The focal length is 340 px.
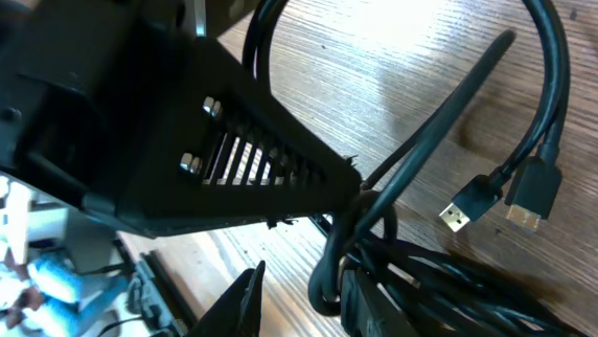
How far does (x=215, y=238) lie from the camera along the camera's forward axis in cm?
37.9

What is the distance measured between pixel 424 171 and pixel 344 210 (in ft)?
0.348

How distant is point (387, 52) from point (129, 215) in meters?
0.193

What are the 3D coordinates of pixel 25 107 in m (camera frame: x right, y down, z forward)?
(-0.058, -0.013, 0.072)

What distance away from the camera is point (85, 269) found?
2001mm

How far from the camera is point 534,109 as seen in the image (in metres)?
0.172

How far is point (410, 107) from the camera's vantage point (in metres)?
0.218

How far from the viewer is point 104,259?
208.0cm

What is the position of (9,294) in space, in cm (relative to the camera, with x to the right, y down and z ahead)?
(-166.0, 72.3, 198.1)

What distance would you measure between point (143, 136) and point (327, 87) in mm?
185

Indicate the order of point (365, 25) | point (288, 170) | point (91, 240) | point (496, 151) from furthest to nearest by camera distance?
point (91, 240) > point (365, 25) > point (496, 151) > point (288, 170)

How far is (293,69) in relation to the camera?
0.941ft

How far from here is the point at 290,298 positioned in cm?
30.3

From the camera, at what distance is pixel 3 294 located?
6.519 feet

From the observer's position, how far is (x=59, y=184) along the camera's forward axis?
89mm

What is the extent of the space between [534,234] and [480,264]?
0.034m

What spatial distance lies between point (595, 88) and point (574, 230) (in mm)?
69

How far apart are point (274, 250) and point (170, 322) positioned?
188 millimetres

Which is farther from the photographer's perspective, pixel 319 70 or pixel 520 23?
pixel 319 70

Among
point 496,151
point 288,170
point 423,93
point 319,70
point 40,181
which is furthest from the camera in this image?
point 319,70

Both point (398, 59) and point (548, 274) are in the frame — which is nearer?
point (548, 274)

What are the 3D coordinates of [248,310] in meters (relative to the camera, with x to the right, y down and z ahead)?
(-0.012, 0.034, 0.081)

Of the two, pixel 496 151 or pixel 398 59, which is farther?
pixel 398 59
